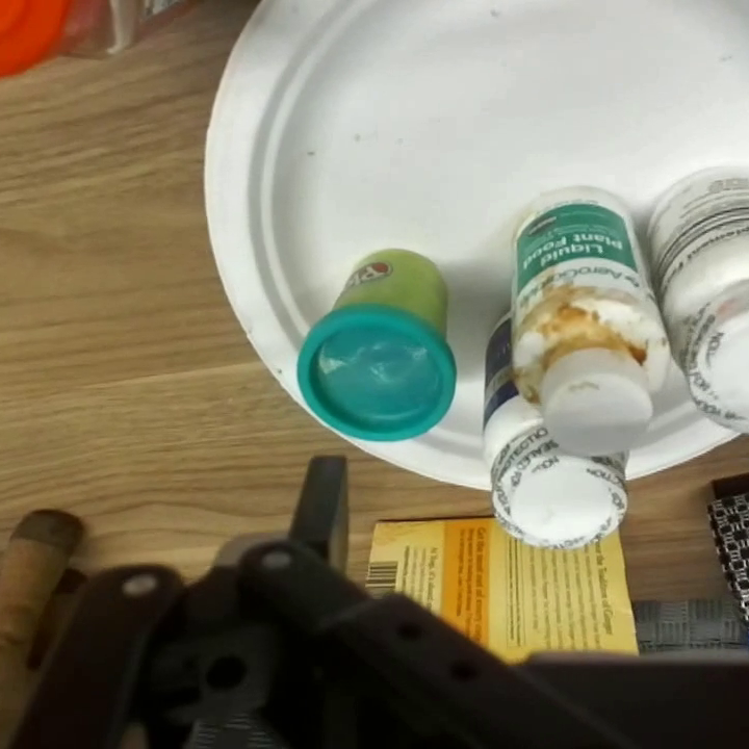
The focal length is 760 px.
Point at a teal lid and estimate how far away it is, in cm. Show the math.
Position in the image: (379, 372)
Endpoints: (299, 372), (456, 372)
Size in pixels = 456 − 299 = 157 px
Real size ≈ 5.0 cm
Depth = focal length × real size / size in pixels = 760 × 5.0 / 157 = 24.2 cm
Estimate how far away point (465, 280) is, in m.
0.28
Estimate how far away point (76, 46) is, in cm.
14.7
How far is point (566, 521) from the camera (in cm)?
22.6
